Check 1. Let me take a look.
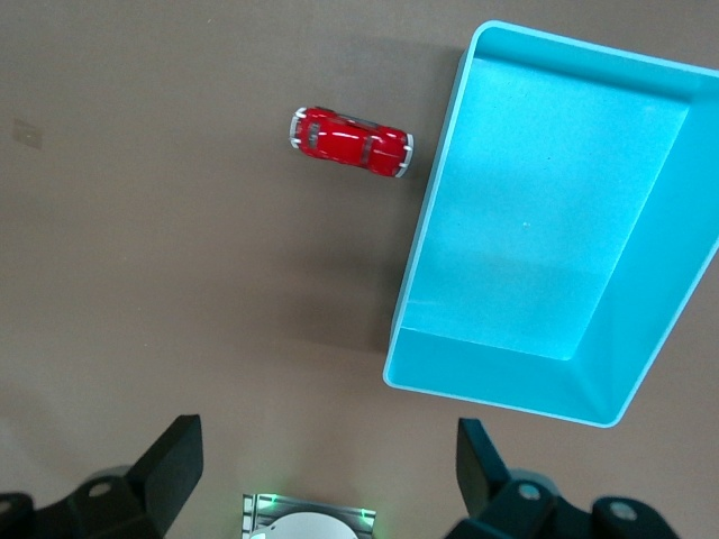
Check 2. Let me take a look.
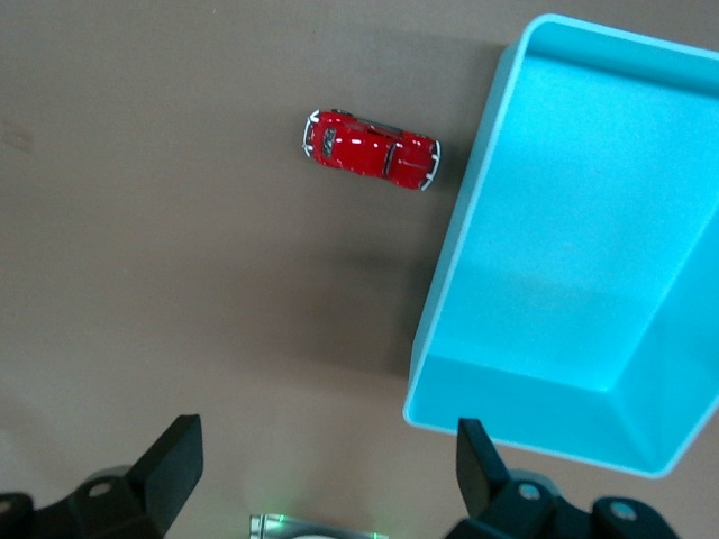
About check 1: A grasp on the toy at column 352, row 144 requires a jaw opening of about 1.7 inches.
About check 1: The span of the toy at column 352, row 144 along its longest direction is 4.7 inches.
